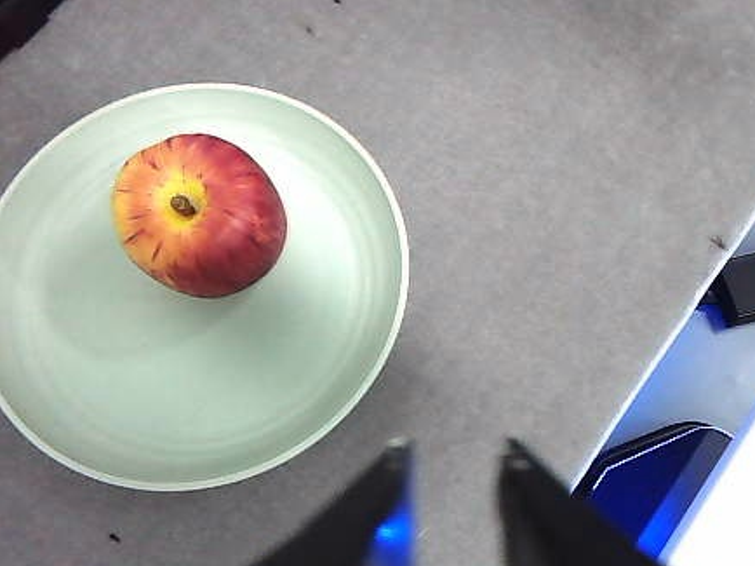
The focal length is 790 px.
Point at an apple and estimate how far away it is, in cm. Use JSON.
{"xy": [197, 213], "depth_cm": 32.8}
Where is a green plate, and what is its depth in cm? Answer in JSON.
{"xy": [152, 387], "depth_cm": 37.7}
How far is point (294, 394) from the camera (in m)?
0.37
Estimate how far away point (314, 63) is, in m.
0.44
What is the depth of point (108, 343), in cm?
38.4
